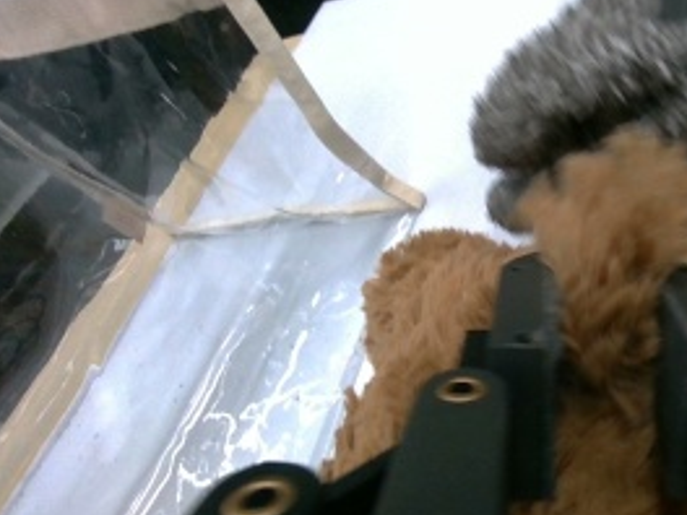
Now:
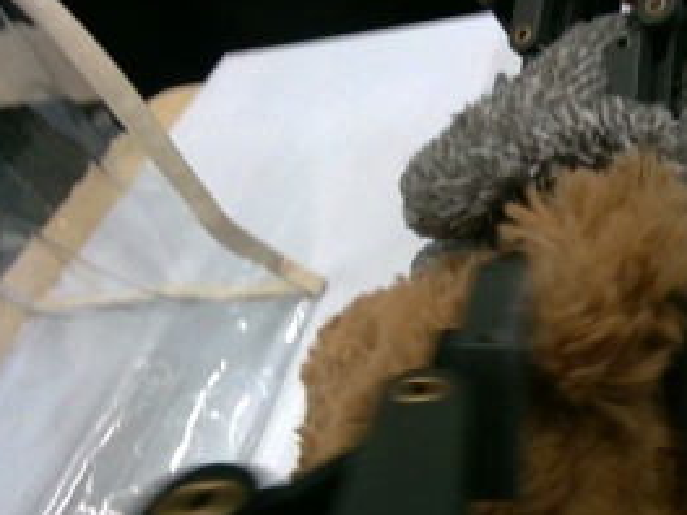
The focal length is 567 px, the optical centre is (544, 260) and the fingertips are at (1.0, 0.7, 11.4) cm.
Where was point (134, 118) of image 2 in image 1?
[262, 38]
